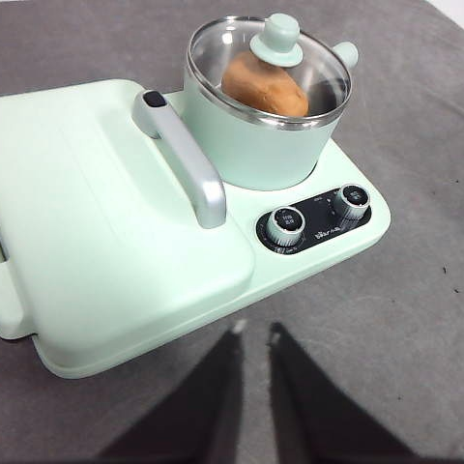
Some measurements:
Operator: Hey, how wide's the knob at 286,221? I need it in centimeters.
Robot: 3.2
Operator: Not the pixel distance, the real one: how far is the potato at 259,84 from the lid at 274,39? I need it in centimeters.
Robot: 4.1
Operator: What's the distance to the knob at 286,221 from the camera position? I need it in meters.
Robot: 0.403
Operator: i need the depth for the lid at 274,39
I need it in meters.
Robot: 0.381
